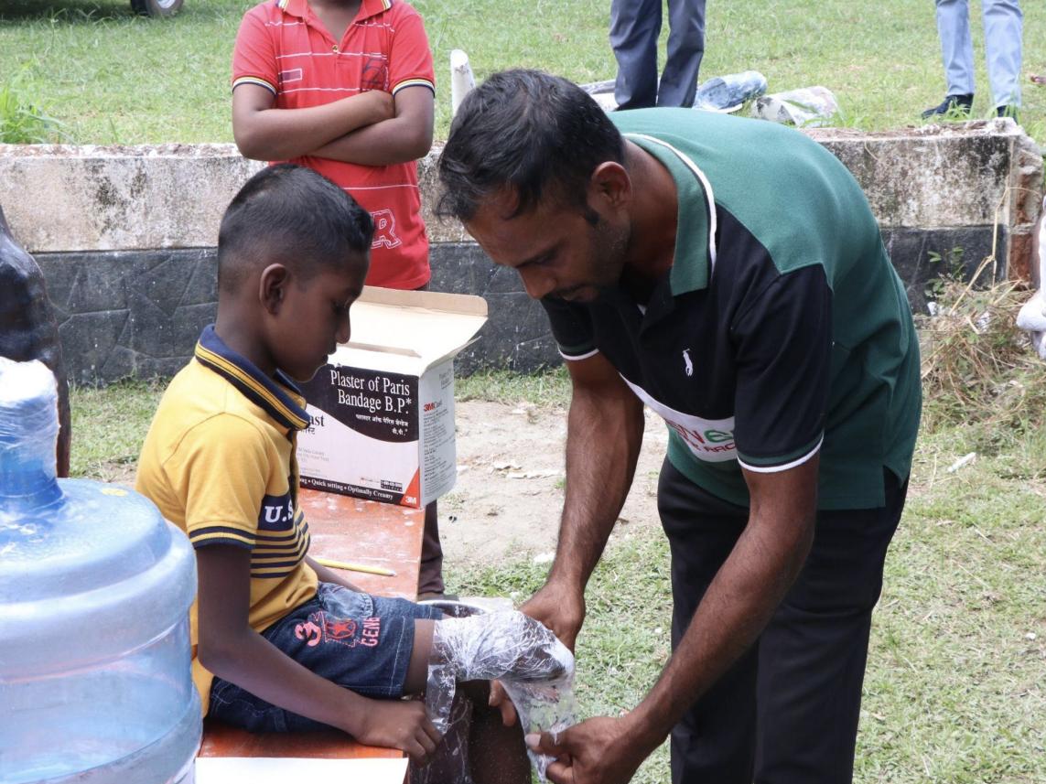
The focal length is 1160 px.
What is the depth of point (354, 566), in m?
2.566
